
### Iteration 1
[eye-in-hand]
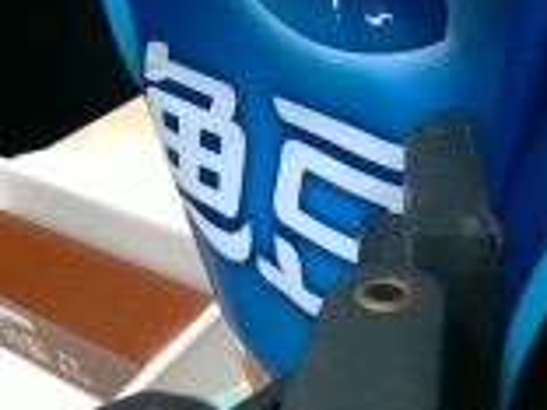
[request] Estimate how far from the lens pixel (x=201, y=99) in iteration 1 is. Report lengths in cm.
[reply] 14.5 centimeters.

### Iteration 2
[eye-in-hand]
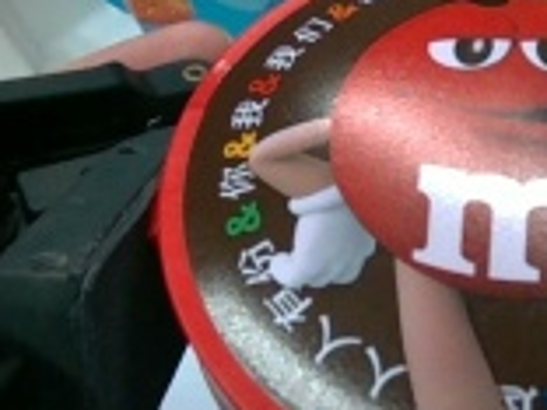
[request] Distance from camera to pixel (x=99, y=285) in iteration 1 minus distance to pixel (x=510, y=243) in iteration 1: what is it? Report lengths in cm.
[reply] 33.2 centimeters.
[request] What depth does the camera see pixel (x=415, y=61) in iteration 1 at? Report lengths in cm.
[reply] 10.4 centimeters.
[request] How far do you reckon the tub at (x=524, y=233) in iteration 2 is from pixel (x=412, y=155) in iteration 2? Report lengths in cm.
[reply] 1.1 centimeters.
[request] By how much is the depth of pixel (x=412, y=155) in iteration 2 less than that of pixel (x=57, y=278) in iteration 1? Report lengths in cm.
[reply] 35.8 centimeters.
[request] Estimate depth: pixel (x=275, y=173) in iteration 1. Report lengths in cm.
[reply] 13.7 centimeters.
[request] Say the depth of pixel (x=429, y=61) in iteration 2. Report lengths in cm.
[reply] 6.5 centimeters.
